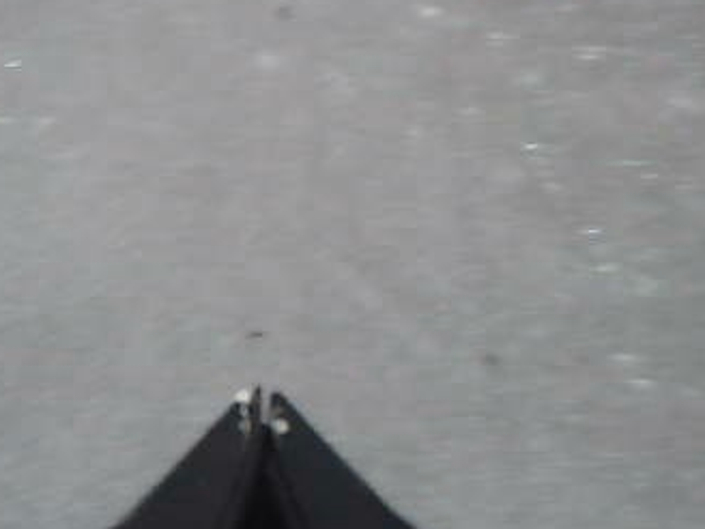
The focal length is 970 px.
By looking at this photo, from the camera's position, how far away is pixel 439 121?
16.15 inches

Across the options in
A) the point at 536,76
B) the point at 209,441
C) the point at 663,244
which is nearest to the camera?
the point at 209,441

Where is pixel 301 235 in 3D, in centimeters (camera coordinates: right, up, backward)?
(-1.8, 1.0, -33.9)

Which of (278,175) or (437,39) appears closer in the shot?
(278,175)

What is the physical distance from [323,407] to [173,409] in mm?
42

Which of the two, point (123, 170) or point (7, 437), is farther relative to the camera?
point (123, 170)

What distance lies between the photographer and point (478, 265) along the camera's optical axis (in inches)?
13.22

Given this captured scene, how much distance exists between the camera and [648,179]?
0.388 meters

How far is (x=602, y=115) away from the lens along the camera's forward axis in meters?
0.425

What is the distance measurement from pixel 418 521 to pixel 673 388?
0.313ft

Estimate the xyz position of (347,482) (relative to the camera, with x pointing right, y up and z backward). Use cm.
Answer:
(-0.1, -2.3, -10.4)

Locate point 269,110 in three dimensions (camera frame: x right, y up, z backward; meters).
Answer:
(-0.034, 0.064, -0.404)

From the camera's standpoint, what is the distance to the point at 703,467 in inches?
10.89

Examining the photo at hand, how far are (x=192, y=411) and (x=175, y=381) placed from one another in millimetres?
13

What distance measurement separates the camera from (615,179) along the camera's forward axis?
0.386 metres

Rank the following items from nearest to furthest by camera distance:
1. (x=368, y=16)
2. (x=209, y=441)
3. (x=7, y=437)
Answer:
(x=209, y=441) < (x=7, y=437) < (x=368, y=16)

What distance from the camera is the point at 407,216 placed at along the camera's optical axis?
1.163 feet

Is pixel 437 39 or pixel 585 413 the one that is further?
pixel 437 39

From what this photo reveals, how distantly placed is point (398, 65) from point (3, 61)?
17.8 centimetres

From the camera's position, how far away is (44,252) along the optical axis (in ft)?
1.044

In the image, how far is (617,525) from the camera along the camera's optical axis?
25.8 centimetres

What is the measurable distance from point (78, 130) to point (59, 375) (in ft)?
0.446

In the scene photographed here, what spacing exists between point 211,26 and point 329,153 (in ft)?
0.401
